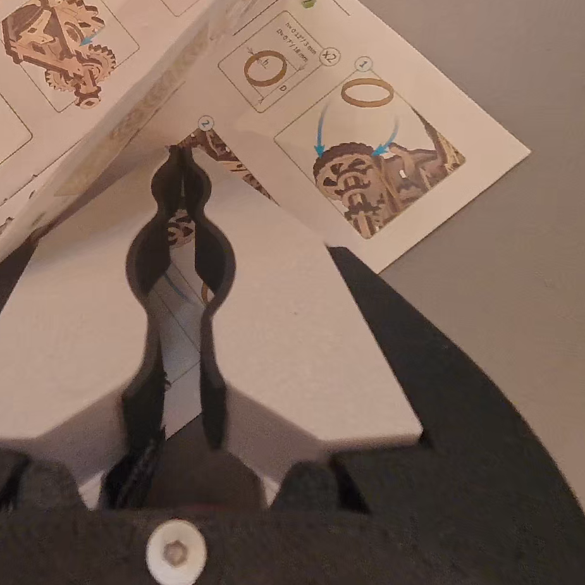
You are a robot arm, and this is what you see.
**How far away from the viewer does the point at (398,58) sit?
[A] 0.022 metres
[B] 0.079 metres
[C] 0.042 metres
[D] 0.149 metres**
D

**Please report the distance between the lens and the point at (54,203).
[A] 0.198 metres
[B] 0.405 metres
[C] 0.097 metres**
C

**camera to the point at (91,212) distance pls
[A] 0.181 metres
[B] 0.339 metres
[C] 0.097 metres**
C

